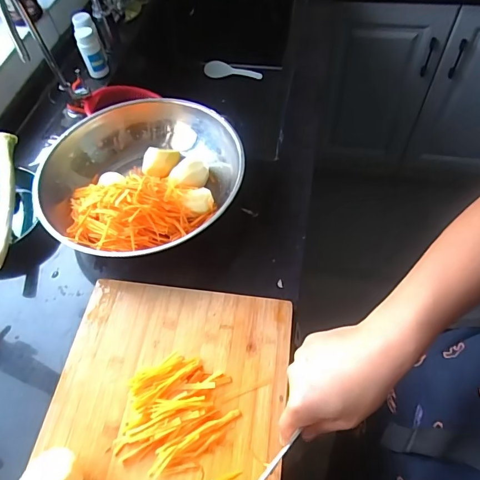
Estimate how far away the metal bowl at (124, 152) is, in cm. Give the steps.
Edges: (34, 177), (244, 177)
Real size parallel to the image plane ~ 33.5 cm
Size in the image = 244 - 34 = 210 px
Focal length ~ 400 px
Depth = focal length * real size / size in the image = 400 * 33.5 / 210 = 63.8 cm
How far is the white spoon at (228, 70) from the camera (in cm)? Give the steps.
Edges: (203, 72), (261, 73)
Real size parallel to the image plane ~ 17.0 cm
Size in the image = sqrt((261 - 203)**2 + (73 - 72)**2) = 58 px
Depth = focal length * real size / size in the image = 400 * 17.0 / 58 = 117.2 cm
